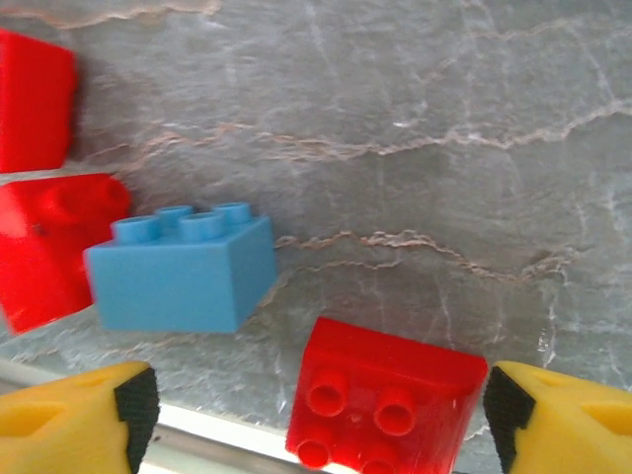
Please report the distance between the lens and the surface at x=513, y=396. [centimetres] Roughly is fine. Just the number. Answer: 8
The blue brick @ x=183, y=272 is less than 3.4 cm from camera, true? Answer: Nope.
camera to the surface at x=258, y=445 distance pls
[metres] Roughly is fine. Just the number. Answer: 0.13
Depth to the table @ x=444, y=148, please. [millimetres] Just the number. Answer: 94
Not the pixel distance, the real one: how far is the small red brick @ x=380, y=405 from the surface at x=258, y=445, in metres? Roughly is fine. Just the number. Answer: 0.06
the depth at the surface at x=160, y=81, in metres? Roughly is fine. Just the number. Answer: 0.10
